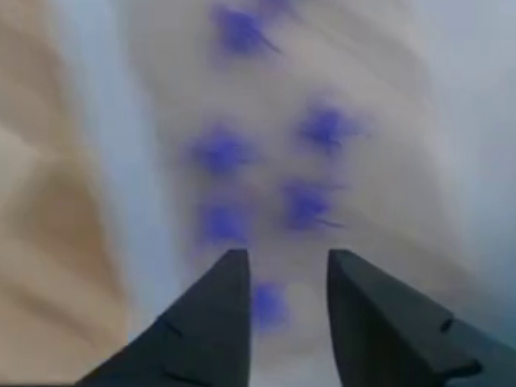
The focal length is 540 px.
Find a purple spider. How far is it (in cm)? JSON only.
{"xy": [221, 151], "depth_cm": 21.4}
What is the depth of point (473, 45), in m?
0.217
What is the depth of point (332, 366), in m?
0.225
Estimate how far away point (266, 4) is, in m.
0.210
